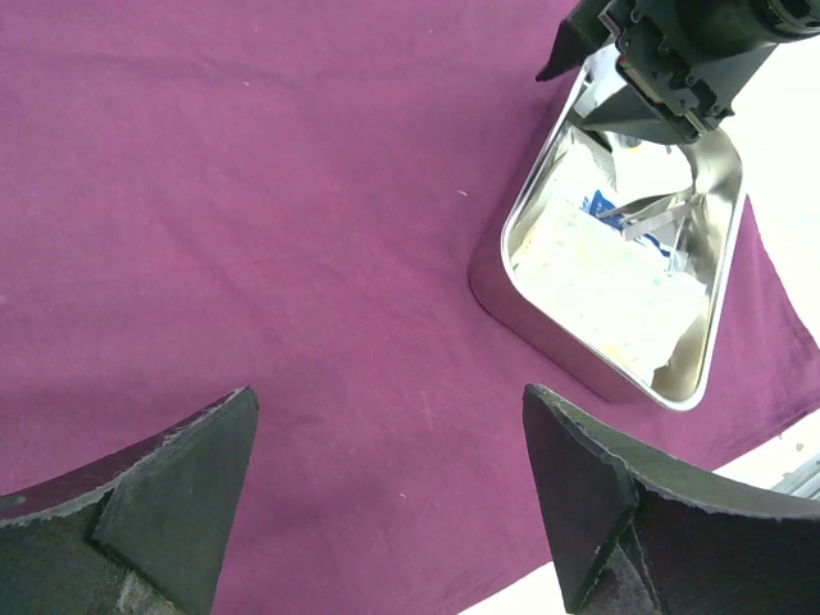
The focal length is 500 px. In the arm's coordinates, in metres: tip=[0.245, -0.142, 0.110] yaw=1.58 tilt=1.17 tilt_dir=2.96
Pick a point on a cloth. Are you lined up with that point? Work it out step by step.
Cloth: pixel (251, 186)
Spot straight below the gripper: (313, 418)
Error right in the picture ≈ -0.039 m
Error up in the picture ≈ 0.111 m
Picture right, in the arm's axes = (cos(yaw), sin(yaw)) = (cos(1.58), sin(1.58)) = (-0.009, 1.000)
Picture up, in the arm's axes = (-sin(yaw), cos(yaw)) = (-1.000, -0.009)
Move = error right × picture right + error up × picture up = -0.039 × (-0.009, 1.000) + 0.111 × (-1.000, -0.009) = (-0.111, -0.040) m
Target = tip + move = (0.245, -0.142) + (-0.111, -0.040) = (0.134, -0.182) m
Distance to move = √((-0.111)² + (-0.040)²) = 0.118 m
Lined up (within 0.02 m)? 0.118 ≥ 0.02, so no
